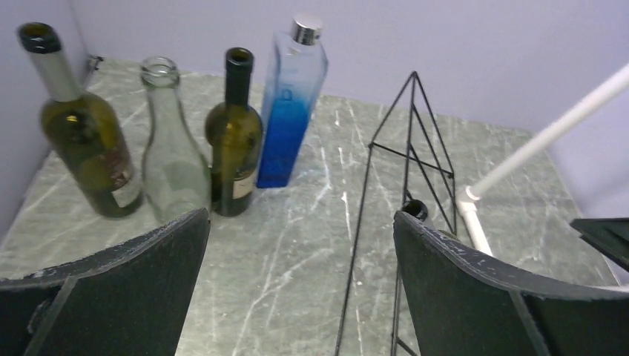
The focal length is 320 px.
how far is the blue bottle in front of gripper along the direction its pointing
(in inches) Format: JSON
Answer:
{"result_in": 10.4}
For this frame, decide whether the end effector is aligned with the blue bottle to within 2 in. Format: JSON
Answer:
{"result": false}
